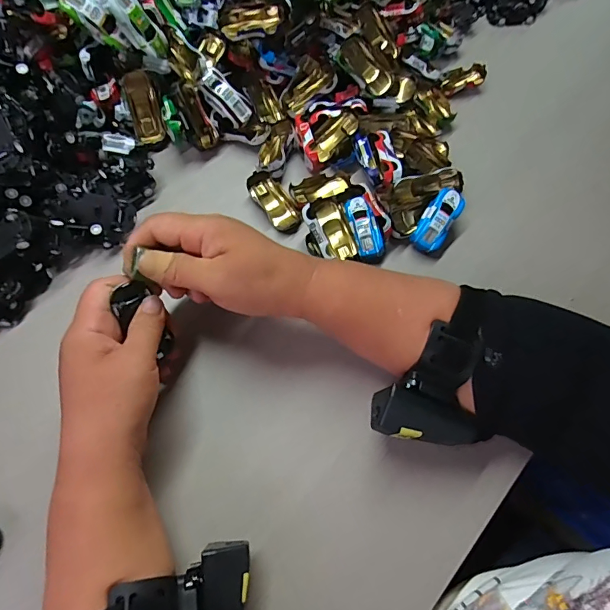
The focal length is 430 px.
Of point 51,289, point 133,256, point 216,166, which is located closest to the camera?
point 133,256

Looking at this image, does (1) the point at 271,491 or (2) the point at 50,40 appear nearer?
(1) the point at 271,491

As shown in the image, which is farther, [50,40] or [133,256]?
[50,40]

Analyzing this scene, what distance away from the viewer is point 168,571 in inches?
10.53

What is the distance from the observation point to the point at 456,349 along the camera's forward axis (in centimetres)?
29.3

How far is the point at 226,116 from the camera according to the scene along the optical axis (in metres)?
0.442

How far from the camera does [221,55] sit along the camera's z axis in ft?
1.473

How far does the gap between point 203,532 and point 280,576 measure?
0.062 m

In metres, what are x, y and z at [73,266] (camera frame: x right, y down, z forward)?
(-0.212, -0.035, 0.398)

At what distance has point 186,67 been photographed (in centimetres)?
43.2

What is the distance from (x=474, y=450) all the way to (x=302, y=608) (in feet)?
0.562

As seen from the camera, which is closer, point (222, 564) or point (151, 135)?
point (222, 564)

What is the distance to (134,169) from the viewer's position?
1.370ft

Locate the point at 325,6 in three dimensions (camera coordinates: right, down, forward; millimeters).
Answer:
(22, -310, 452)

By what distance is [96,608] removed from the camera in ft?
0.758

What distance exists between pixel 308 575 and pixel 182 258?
0.239 metres

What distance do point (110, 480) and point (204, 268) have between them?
0.466ft

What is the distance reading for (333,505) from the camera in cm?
32.3

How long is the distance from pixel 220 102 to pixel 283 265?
0.230 m

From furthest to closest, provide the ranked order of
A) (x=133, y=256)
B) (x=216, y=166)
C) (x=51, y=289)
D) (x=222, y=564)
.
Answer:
(x=216, y=166), (x=51, y=289), (x=133, y=256), (x=222, y=564)

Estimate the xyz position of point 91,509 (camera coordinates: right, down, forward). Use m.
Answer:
(-0.123, 0.118, 0.251)

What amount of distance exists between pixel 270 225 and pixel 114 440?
0.783 ft

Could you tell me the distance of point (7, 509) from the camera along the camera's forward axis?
31.5cm
